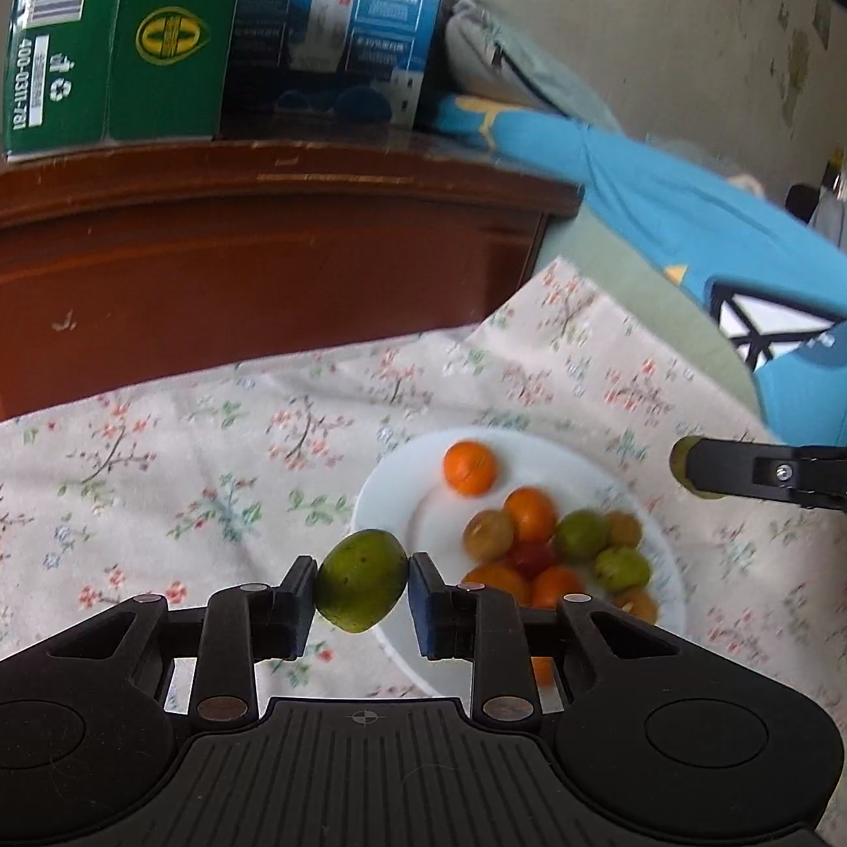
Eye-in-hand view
[INFO] dist the blue box at (326, 56) to the white plate at (404, 493): 44.0 cm
[INFO] the green fruit at (361, 580) width across: 3.3 cm
[INFO] lens-to-blue box at (326, 56) distance: 37.5 cm
[INFO] direct distance the brown wooden cabinet at (234, 272)–the green box at (103, 68): 15.0 cm
